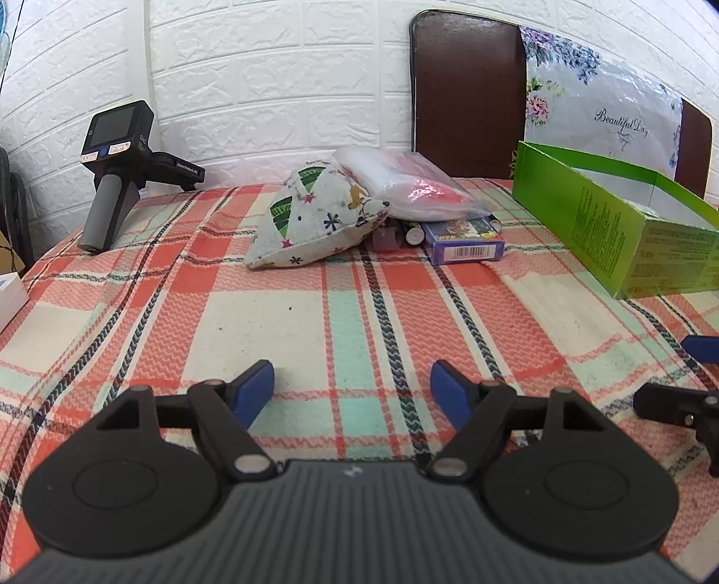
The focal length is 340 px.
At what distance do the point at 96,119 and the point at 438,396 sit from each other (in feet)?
1.472

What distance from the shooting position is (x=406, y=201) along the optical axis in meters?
0.234

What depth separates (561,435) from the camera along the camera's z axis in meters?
0.063

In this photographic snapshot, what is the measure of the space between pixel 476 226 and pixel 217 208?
0.266 metres

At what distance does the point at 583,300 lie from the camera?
0.629ft

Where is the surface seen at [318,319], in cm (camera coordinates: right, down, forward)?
(-1.9, 1.6, 19.0)

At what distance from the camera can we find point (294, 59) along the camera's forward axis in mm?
360

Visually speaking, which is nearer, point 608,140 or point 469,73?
point 469,73

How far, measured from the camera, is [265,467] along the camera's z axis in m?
0.059

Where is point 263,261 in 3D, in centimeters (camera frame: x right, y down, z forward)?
(-6.0, -2.0, 22.4)

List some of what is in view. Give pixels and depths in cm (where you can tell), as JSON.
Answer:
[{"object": "white box", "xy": [11, 297]}, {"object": "patterned cloth pouch", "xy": [319, 220], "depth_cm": 21.8}, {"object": "blue card box", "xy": [463, 243], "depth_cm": 23.2}]

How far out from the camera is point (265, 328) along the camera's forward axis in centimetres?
18.3

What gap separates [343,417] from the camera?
0.137m

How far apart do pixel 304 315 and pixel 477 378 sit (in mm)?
102

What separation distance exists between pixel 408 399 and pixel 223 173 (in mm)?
420

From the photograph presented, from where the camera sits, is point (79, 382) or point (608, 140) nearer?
point (79, 382)

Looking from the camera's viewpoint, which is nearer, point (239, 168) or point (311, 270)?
point (311, 270)

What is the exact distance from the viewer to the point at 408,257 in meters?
0.248
